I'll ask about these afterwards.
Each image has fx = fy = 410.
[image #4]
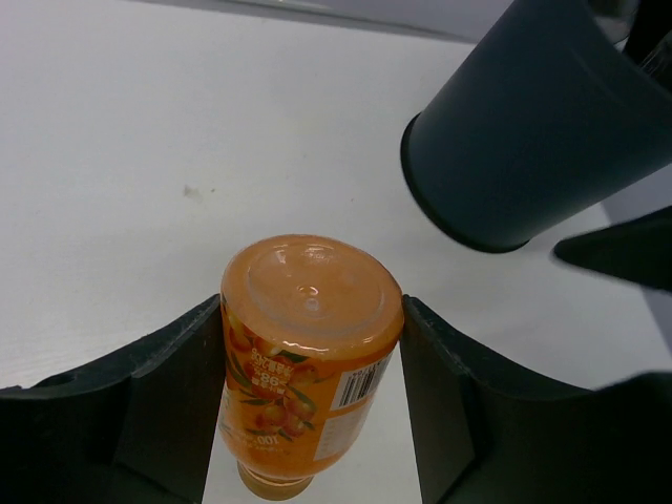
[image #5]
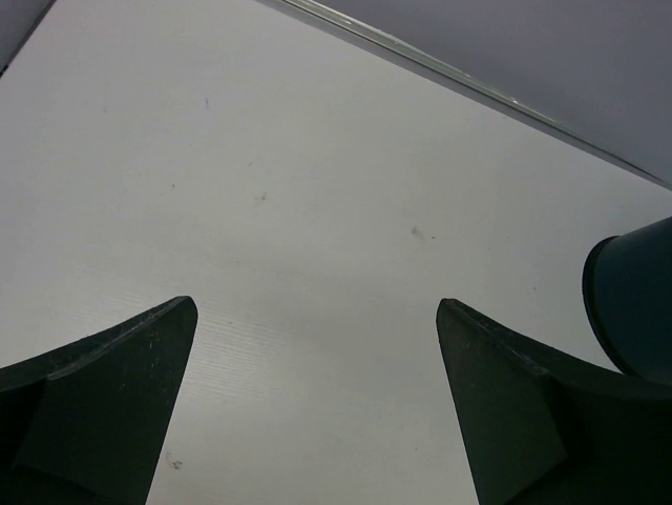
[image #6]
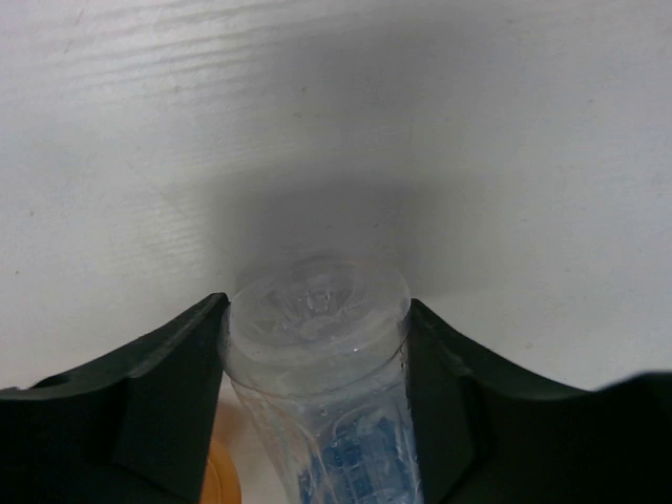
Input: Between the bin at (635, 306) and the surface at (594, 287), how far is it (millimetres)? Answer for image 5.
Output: 58
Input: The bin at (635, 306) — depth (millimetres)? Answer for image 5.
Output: 498
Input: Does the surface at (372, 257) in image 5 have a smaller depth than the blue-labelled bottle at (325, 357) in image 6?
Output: No.
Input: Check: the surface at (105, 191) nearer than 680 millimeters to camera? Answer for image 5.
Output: Yes.
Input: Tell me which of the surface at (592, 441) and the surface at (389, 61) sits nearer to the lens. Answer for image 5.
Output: surface at (592, 441)
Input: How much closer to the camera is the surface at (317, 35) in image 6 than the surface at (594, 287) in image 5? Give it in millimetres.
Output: 423
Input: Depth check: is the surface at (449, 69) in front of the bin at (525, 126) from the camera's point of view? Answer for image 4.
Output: No.
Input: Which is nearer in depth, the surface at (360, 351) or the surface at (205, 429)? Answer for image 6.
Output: surface at (205, 429)
